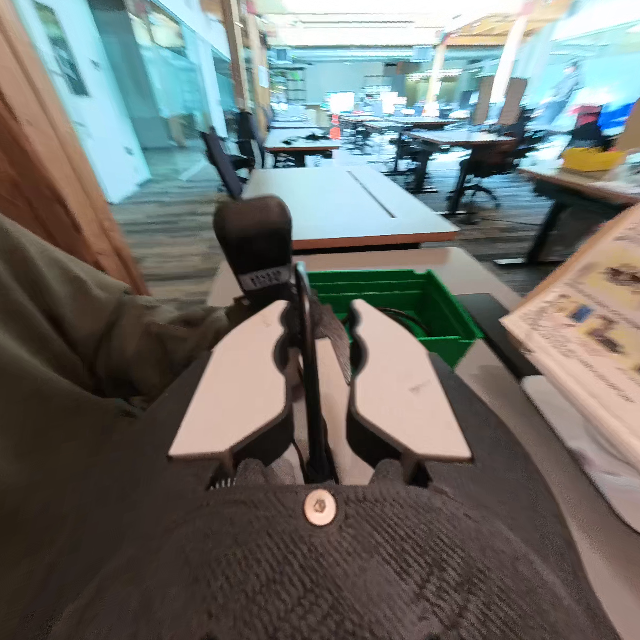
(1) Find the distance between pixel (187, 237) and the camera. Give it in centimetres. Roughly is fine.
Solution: 282 centimetres
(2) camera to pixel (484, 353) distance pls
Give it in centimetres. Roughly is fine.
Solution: 51 centimetres
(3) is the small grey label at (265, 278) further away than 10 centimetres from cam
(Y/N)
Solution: Y
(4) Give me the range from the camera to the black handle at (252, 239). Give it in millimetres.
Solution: 154 millimetres
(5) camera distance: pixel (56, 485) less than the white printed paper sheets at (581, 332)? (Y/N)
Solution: Y
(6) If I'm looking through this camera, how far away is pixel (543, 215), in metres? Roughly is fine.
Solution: 3.25 metres
